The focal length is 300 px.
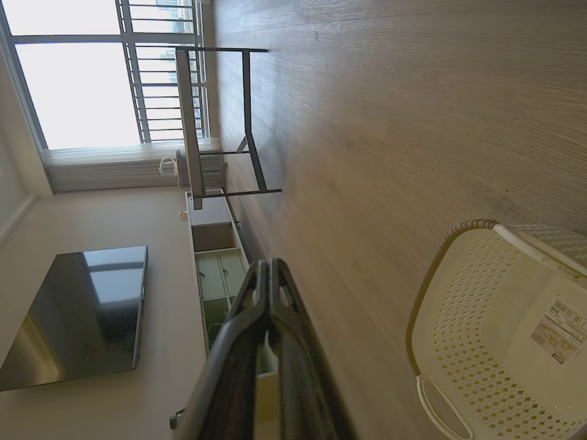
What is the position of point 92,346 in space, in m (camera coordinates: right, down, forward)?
(-1.048, 0.666, 1.472)

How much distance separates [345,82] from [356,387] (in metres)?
0.975

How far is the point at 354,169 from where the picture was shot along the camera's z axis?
0.895 metres

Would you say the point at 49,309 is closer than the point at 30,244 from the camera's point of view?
Yes

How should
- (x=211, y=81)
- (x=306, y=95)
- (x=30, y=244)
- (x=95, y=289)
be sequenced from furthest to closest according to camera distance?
(x=211, y=81) > (x=30, y=244) > (x=95, y=289) > (x=306, y=95)

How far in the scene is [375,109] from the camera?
0.776 meters

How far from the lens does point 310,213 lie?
123.6cm

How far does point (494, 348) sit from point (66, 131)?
153.76 inches

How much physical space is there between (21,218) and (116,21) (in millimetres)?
2087

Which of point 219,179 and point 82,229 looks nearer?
point 82,229

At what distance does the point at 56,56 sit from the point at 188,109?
2568 millimetres

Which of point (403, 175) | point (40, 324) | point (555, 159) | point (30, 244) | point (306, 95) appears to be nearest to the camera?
point (555, 159)

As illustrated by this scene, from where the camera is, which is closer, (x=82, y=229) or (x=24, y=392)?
(x=24, y=392)

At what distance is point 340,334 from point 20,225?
9.596 feet

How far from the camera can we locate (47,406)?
1.300 meters

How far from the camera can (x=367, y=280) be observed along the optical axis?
2.921 ft

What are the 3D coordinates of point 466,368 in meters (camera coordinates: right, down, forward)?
(0.264, 0.229, 0.482)

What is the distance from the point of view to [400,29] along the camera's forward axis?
0.657 m

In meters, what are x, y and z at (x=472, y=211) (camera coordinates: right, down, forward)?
(0.306, -0.015, 0.543)

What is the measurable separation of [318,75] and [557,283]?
0.905 m

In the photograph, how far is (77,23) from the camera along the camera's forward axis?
102.80 inches

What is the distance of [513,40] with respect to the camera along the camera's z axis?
1.459ft

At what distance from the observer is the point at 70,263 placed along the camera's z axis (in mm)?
1964
